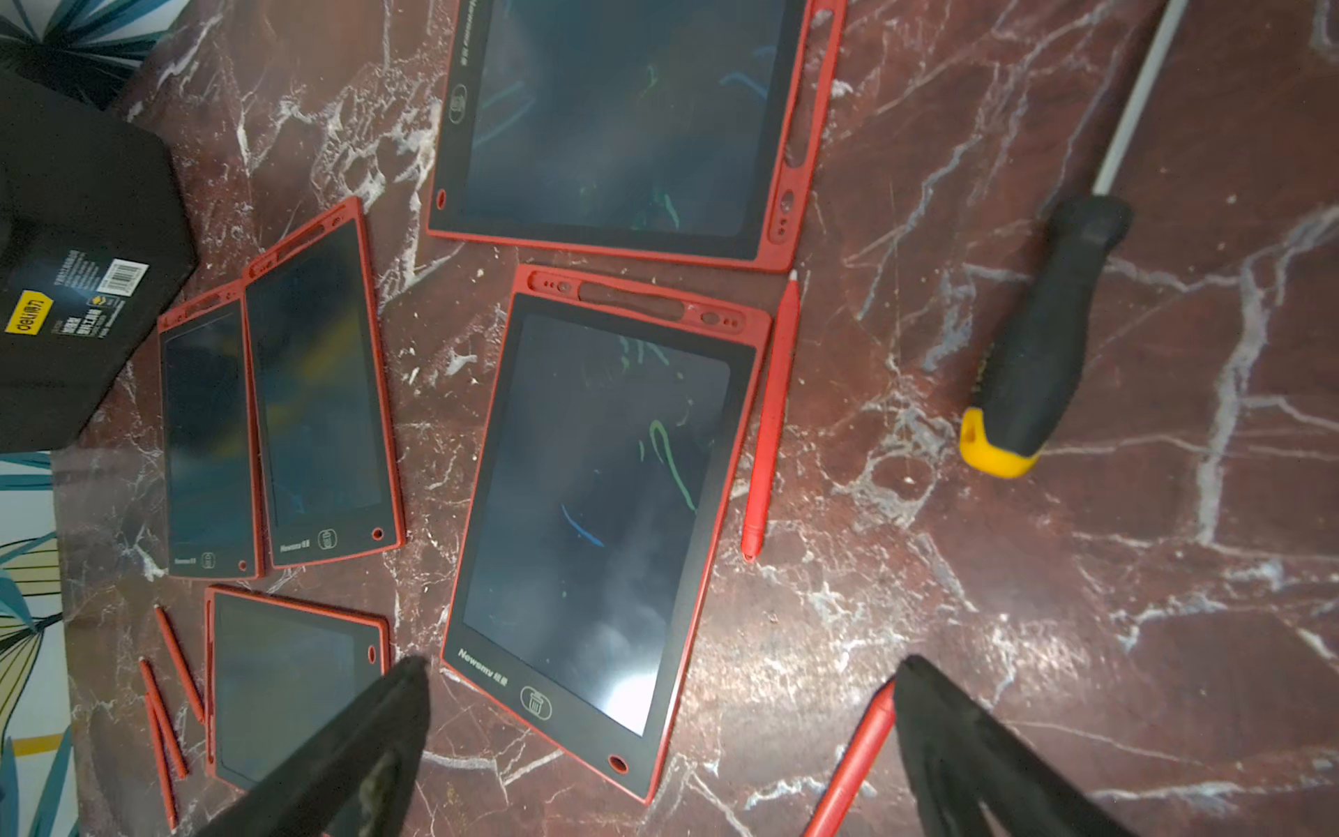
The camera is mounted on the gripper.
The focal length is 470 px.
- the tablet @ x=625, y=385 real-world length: 22.5 centimeters
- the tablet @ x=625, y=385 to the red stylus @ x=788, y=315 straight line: 8.2 centimeters
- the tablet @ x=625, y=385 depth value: 23.2 centimeters
